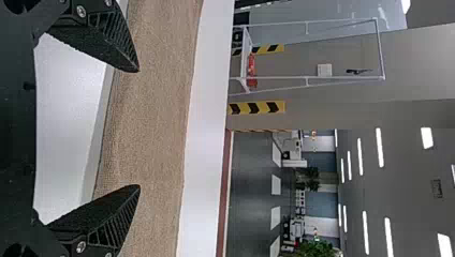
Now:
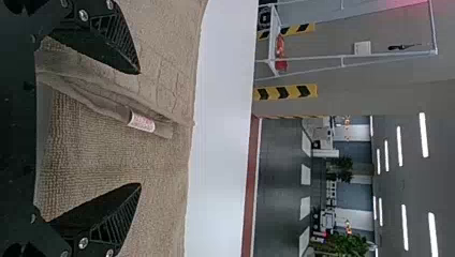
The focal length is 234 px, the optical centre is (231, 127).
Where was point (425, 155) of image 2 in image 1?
[381, 165]
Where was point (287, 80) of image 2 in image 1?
[257, 97]
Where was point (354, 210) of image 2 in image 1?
[321, 218]
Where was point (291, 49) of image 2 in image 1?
[261, 68]
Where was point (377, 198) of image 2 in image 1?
[341, 206]
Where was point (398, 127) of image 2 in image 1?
[359, 140]
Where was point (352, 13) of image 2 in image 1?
[316, 38]
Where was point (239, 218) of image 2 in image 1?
[213, 232]
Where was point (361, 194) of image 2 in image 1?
[327, 202]
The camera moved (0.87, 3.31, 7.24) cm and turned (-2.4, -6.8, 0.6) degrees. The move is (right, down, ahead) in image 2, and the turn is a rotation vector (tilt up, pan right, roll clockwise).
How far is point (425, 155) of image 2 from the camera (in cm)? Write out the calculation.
Same point in image 1: (381, 165)
Lens distortion: small
With the camera's turn undone = (381, 165) rotated by (2.4, 6.8, -0.6) degrees = (423, 156)
Disparity in x = 423 - 425 = -2 px, too small to triangulate
Estimated depth: about 500.3 cm
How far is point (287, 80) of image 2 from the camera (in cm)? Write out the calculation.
Same point in image 1: (257, 97)
Lens distortion: small
With the camera's turn undone = (257, 97) rotated by (2.4, 6.8, -0.6) degrees = (286, 86)
Disparity in y = 86 - 80 = 6 px, too small to triangulate
Estimated depth: about 214.1 cm
